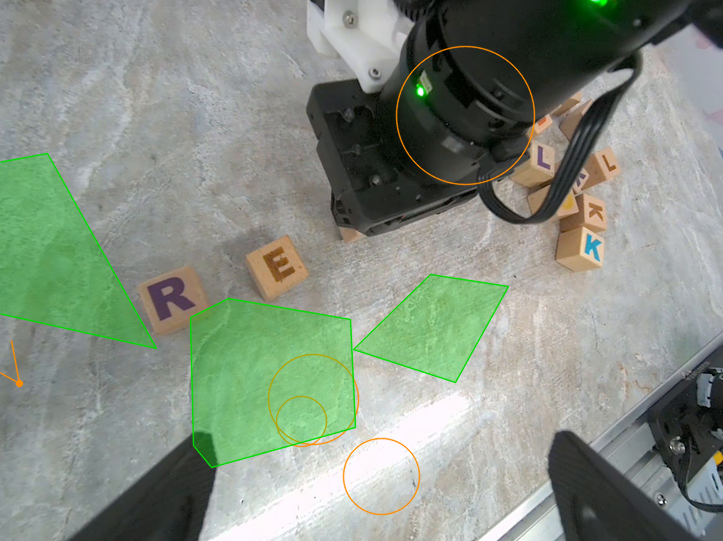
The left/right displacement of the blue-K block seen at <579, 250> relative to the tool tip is 18.6 cm to the right.
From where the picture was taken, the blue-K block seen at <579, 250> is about 33.4 cm away.
